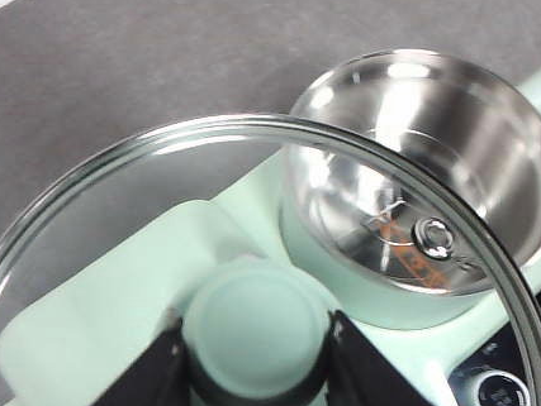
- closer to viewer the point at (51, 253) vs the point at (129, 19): The point at (51, 253).
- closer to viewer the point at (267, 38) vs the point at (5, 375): The point at (5, 375).
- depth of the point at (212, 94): 52 centimetres.
